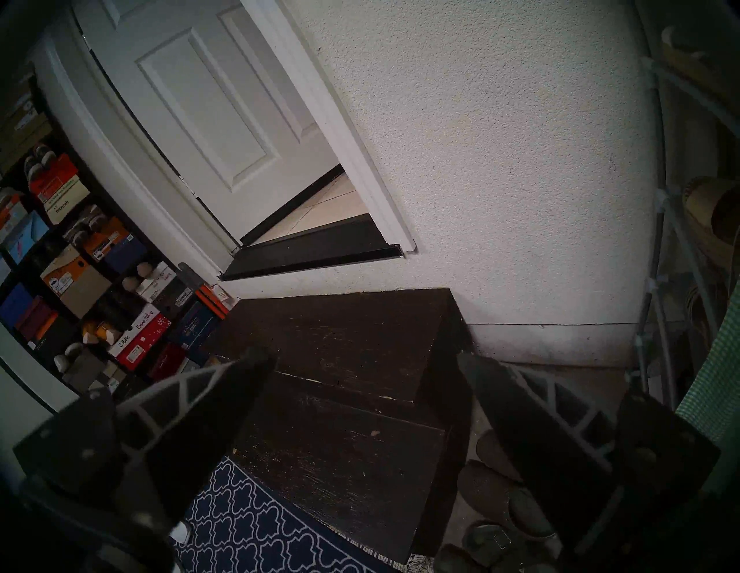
Say which is more distant from the camera: the point at (247, 439) or the point at (206, 286). point at (206, 286)
Say which is more distant from the camera: the point at (133, 286) or the point at (527, 173). point at (133, 286)
Say which is more distant from the camera: the point at (118, 338) or the point at (327, 486). point at (118, 338)
Checking: how far is the point at (412, 281) from my camera right now in centimeters? A rough figure will do. Leave out the unit. 67
How far is the point at (412, 281) away from the point at (206, 286) in centimeters? A rough figure will do. Leave out the unit. 103
need distance the point at (133, 286) to the point at (327, 486)
(in centimeters) A rough figure will do. Leave out the unit. 116
